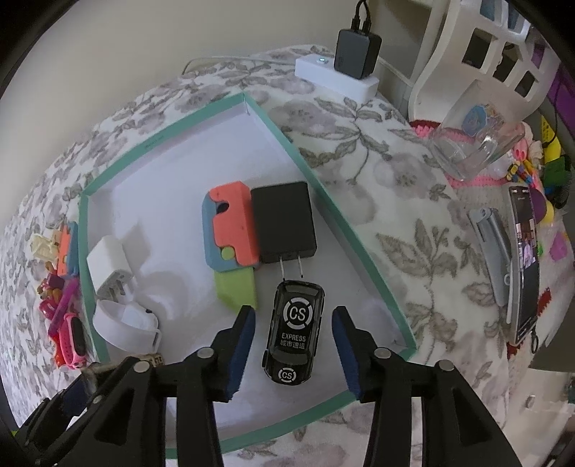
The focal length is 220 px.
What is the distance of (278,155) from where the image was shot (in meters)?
0.20

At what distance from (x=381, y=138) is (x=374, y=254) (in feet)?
0.46

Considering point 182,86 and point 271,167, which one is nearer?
point 271,167

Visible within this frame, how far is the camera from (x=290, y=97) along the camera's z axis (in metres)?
0.23

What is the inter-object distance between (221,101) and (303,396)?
29.4 cm

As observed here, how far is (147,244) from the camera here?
0.18 meters

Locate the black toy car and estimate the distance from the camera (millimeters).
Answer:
(293, 332), 127 millimeters

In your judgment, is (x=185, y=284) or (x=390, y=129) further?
(x=390, y=129)

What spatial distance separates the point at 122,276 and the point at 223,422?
0.15 meters

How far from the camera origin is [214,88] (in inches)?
9.81

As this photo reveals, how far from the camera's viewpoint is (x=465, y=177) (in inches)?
7.91

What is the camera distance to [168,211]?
0.19 metres

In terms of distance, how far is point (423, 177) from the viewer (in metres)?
0.19

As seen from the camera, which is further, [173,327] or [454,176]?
[454,176]

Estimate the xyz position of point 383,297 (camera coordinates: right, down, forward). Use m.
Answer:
(0.064, 0.031, 0.142)

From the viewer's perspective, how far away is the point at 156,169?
203mm

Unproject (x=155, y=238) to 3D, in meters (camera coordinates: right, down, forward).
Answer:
(-0.126, -0.013, 0.179)

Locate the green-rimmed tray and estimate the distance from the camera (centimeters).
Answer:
(345, 219), 14.6 centimeters

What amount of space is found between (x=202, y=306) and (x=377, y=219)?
161 mm
